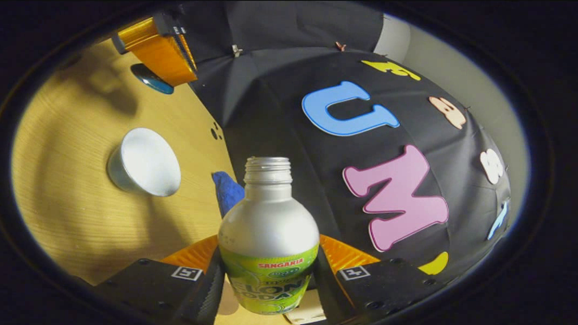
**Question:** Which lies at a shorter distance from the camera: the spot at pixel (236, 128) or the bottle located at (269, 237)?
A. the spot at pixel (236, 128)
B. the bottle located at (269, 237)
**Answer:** B

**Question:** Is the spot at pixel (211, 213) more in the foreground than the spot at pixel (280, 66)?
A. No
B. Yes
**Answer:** B

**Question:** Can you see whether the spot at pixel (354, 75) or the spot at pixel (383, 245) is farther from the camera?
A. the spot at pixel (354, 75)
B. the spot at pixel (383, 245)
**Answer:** A

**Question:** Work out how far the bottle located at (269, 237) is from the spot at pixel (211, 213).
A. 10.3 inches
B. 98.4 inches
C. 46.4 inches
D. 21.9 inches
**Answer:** A

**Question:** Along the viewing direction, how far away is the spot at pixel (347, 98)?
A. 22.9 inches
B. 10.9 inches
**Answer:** A

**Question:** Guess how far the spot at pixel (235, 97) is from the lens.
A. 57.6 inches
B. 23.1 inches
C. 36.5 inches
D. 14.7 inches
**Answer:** B

